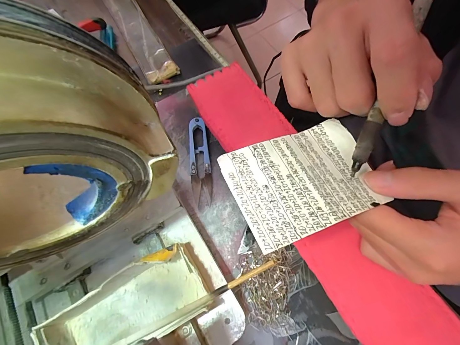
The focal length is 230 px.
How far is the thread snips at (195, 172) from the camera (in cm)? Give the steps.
Opposite edges: (192, 118), (201, 208)
Physical span ~ 10.0 cm
Span in pixels = sqrt((201 - 192)**2 + (208 - 118)**2) = 90 px
Depth = focal length * physical span / span in pixels = 230 * 10.0 / 90 = 25.6 cm
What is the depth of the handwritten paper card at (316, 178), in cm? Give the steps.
Opposite edges: (244, 217), (367, 164)
Physical span ~ 9.1 cm
Span in pixels = sqrt((367 - 244)**2 + (217 - 164)**2) = 134 px
Depth = focal length * physical span / span in pixels = 230 * 9.1 / 134 = 15.6 cm
